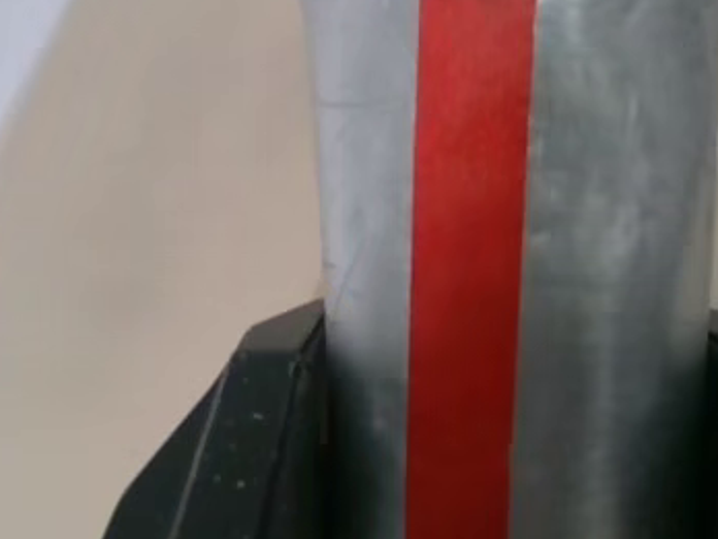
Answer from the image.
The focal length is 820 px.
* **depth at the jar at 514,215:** 6.6 cm.
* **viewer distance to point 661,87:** 6.6 cm.
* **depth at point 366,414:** 7.5 cm.
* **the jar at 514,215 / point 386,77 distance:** 1.6 cm.
